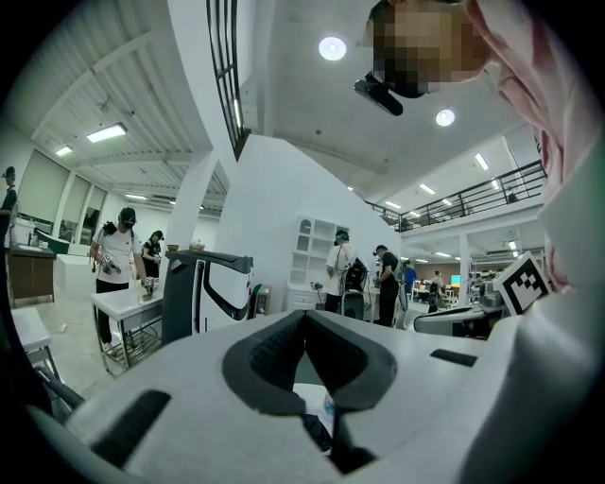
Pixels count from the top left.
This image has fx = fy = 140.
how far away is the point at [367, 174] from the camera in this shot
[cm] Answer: 647.3 centimetres
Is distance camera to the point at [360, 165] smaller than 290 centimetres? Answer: No
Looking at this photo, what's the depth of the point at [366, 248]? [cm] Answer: 283.7 centimetres
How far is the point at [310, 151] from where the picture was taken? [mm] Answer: 5820 millimetres
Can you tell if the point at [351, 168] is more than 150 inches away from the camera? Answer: Yes
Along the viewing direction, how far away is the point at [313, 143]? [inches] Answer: 208.9 inches
